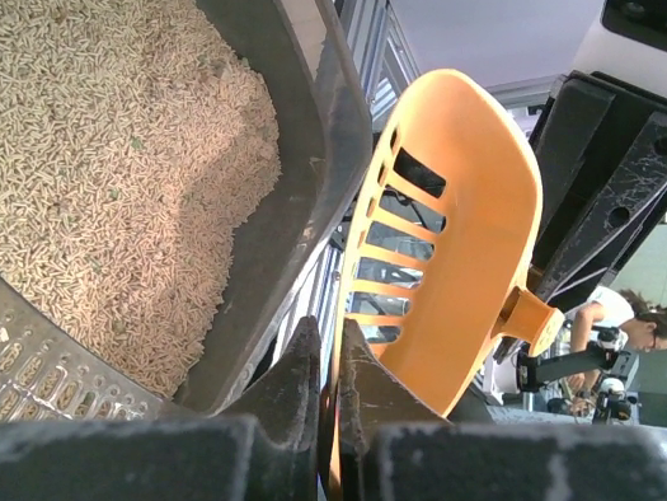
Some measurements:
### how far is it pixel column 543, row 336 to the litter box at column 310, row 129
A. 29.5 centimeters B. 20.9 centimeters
A. 29.5 centimeters

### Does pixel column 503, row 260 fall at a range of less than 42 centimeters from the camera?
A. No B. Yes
B. Yes

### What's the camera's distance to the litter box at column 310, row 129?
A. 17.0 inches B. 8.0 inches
A. 17.0 inches

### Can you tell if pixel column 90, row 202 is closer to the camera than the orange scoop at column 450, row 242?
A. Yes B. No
B. No

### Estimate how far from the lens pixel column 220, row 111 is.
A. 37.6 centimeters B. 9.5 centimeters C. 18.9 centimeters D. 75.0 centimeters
A. 37.6 centimeters

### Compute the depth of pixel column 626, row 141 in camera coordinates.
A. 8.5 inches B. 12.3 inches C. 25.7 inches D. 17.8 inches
A. 8.5 inches

